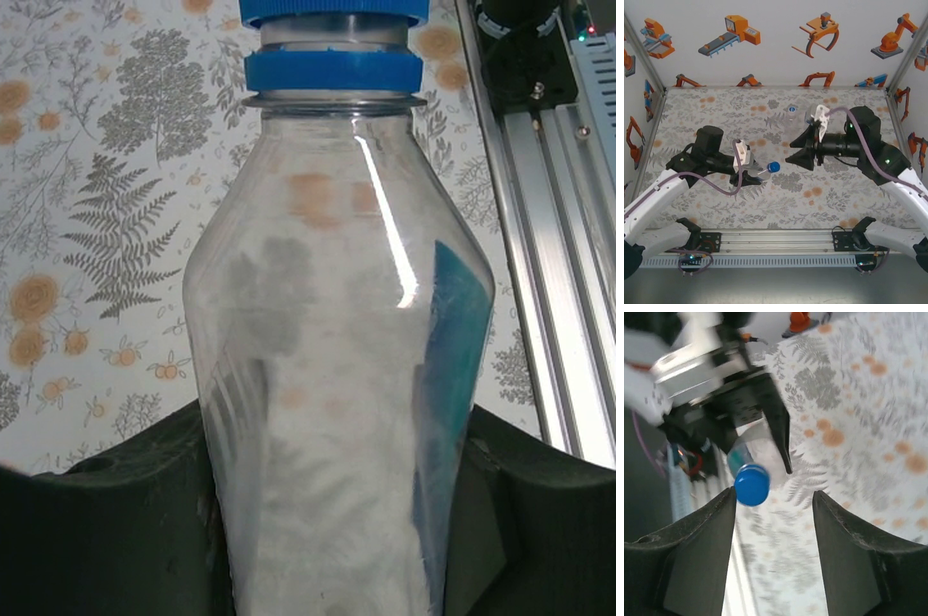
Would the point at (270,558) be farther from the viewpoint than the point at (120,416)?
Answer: no
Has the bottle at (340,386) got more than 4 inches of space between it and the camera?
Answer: no
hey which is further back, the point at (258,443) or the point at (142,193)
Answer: the point at (142,193)
